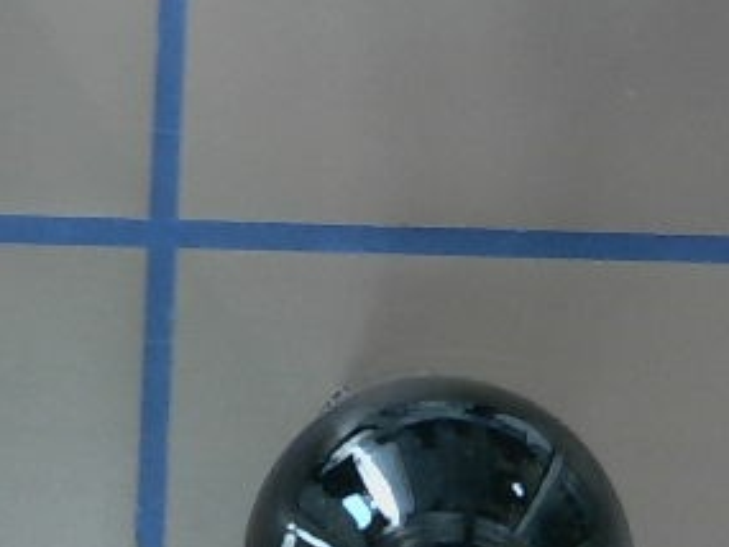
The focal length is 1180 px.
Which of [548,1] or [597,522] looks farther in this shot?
[548,1]

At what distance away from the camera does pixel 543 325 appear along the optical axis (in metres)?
0.414

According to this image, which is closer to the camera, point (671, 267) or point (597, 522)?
point (597, 522)

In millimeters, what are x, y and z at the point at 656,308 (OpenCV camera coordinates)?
(103, 12, 416)

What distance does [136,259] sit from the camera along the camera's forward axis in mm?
409

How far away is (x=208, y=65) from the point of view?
414 mm

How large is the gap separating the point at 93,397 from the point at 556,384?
0.161 m

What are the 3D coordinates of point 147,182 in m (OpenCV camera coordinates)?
(-0.075, -0.031, 0.411)

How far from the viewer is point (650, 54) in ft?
1.381

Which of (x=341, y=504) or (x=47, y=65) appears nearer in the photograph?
(x=341, y=504)

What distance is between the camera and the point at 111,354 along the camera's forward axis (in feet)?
1.336

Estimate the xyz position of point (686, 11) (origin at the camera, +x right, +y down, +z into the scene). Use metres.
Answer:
(0.114, -0.093, 0.422)

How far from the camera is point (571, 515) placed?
8.11 inches

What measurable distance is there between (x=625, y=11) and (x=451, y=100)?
70 millimetres

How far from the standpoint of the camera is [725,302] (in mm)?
417

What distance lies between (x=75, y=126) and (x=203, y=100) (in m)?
0.045

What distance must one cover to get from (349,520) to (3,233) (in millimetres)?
247

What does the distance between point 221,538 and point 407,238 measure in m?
0.122

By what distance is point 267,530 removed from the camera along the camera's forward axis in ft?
0.708

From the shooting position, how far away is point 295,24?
1.366 ft

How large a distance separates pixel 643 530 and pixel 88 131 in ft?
0.781
